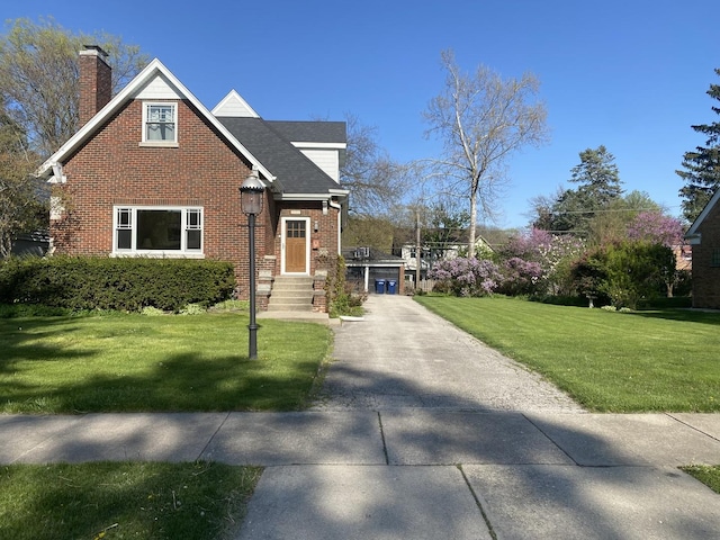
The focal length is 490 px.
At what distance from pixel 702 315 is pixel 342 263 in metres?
13.4

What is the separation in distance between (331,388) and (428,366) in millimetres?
2128

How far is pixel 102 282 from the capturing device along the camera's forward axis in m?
13.3

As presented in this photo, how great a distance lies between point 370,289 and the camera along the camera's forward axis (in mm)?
42375

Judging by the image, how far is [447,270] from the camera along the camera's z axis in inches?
1340

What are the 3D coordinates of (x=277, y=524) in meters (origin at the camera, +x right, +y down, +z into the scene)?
(-0.50, 1.54, 2.99)

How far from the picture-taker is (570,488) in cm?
350

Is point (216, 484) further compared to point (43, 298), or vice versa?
point (43, 298)

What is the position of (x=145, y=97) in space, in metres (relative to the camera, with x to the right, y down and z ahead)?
(-6.66, -5.36, 15.34)

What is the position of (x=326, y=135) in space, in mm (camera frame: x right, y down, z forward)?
(-1411, -5717, 21000)

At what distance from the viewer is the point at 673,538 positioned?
2.88 meters

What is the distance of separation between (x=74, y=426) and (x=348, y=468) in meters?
2.73

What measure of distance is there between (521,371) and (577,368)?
0.81m

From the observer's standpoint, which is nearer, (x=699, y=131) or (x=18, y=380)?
(x=18, y=380)

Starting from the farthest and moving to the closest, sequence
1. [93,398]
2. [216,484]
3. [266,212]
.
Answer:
[266,212], [93,398], [216,484]

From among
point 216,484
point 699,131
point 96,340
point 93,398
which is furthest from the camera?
point 699,131

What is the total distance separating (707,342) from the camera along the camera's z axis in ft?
34.4

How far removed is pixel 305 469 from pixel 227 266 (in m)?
11.6

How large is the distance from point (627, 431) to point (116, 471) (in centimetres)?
445

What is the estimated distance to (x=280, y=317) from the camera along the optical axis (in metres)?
12.9

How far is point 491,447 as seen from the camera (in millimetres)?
4270

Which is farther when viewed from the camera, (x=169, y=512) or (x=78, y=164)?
(x=78, y=164)

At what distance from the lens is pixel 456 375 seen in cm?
711
